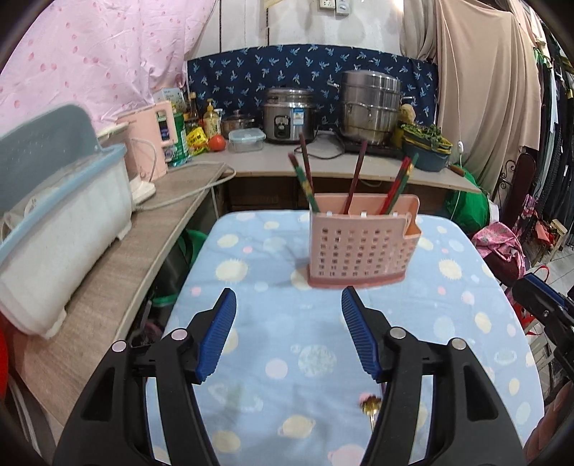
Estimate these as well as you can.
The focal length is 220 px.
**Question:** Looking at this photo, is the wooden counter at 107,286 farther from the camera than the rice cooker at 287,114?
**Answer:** No

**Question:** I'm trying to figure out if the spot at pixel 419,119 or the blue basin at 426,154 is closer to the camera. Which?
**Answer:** blue basin at 426,154

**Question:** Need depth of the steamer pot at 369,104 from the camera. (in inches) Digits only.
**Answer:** 28.6

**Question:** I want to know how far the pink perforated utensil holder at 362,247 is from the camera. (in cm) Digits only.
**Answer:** 31.5

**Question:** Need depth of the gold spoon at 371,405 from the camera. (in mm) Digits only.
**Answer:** 196

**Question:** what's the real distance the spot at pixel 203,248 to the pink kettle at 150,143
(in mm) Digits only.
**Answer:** 342

